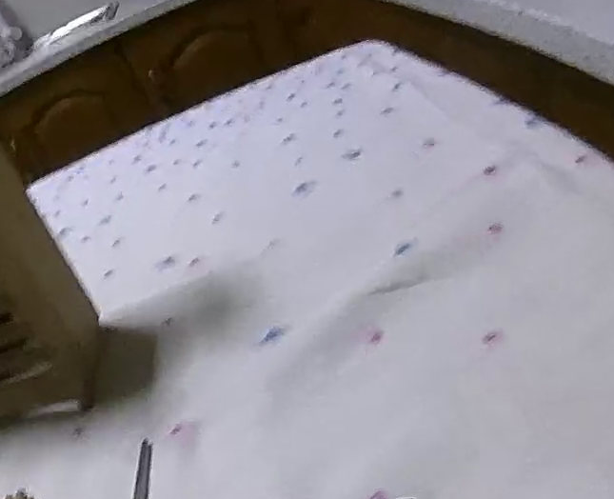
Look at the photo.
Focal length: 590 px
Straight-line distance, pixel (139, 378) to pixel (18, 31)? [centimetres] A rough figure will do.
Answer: roughly 157 centimetres
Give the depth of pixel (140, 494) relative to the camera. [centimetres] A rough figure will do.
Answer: roughly 21 centimetres
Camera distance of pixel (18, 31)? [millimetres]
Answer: roughly 1466 millimetres
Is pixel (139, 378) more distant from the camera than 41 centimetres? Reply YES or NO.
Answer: NO
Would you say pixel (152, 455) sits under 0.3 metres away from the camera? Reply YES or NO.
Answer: YES
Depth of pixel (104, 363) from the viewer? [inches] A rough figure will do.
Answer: roughly 11 inches
